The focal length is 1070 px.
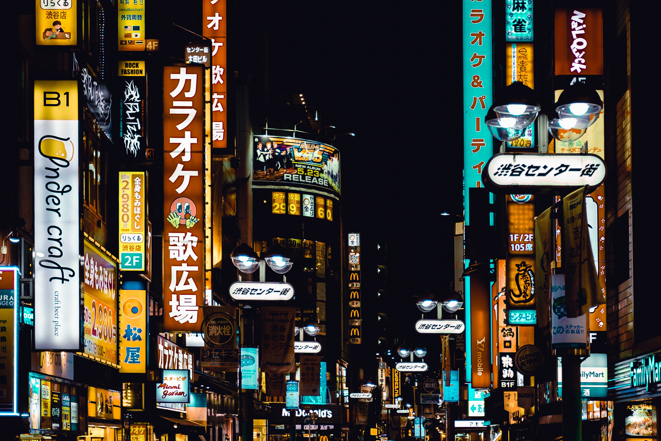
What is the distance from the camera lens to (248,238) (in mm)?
68528

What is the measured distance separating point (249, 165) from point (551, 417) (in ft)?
109

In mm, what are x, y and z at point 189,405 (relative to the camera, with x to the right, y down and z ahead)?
(-5790, 7634, 44134)

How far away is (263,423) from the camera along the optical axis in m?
68.7

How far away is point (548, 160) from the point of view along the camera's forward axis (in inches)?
588

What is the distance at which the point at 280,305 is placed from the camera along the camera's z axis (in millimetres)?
39936

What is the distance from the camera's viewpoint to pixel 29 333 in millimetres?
19743

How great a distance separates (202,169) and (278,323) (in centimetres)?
859

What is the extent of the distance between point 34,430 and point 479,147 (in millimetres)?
21404

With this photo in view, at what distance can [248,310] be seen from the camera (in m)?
55.6

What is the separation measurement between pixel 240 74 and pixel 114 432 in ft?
110

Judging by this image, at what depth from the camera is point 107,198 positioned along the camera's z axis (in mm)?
29487

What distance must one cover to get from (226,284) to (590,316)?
27536mm

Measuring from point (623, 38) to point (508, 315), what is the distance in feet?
28.7

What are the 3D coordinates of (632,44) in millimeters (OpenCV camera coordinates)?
(8136, -4749, 28720)

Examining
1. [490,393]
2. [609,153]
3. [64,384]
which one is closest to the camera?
[64,384]

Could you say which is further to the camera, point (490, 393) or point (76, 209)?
point (490, 393)

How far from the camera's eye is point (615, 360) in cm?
3296

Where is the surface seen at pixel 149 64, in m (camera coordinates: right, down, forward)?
(-5.55, -4.77, 33.17)

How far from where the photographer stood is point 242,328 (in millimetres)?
54206

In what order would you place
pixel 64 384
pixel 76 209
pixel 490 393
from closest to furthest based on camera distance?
pixel 76 209 → pixel 64 384 → pixel 490 393

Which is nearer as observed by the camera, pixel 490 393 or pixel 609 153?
pixel 609 153
